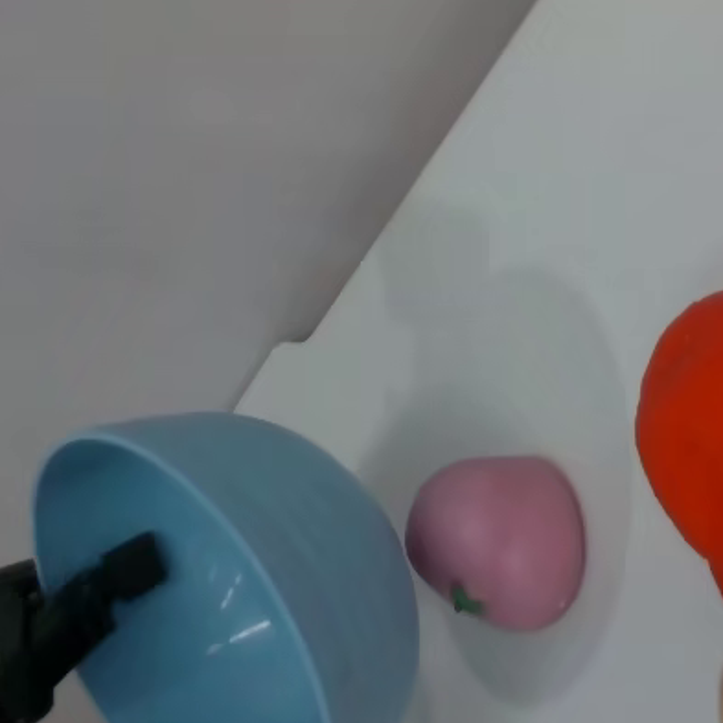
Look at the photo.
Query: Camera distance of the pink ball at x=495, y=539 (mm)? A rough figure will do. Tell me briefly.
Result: I'd estimate 364 millimetres.
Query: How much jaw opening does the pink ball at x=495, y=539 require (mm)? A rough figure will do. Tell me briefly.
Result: About 64 millimetres, judging by the image.
